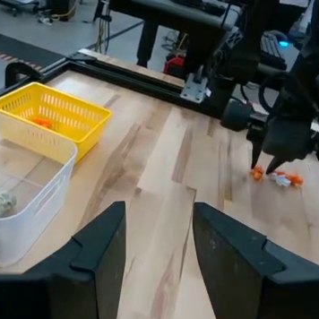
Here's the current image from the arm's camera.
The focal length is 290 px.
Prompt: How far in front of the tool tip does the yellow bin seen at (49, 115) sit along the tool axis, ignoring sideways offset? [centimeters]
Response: 40.4 cm.

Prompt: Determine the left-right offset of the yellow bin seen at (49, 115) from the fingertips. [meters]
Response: 0.158 m left.

